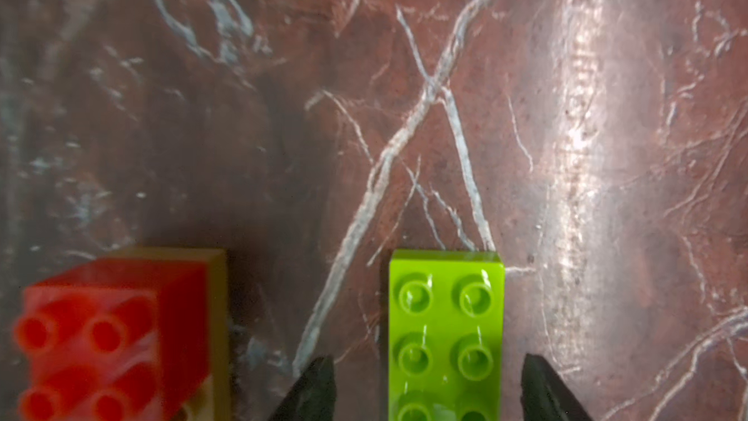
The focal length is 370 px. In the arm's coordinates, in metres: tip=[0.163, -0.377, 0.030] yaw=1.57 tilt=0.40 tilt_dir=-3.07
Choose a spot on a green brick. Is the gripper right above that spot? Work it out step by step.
Green brick: at (445, 320)
Spot straight below the gripper: (426, 355)
Gap right in the picture: about 0.005 m
Gap up in the picture: about 0.009 m
Picture right, in the arm's axes = (cos(yaw), sin(yaw)) = (cos(1.57), sin(1.57)) = (0.001, 1.000)
Picture up, in the arm's axes = (-sin(yaw), cos(yaw)) = (-1.000, 0.001)
Move = gap right * picture right + gap up * picture up = 0.005 * (0.001, 1.000) + 0.009 * (-1.000, 0.001) = (-0.009, 0.005) m
New position = tip + move = (0.163, -0.377) + (-0.009, 0.005) = (0.154, -0.372) m
Distance to move = sqrt((-0.009)^2 + 0.005^2) = 0.010 m
Lined up (within 0.02 m)? 0.010 < 0.02, so yes
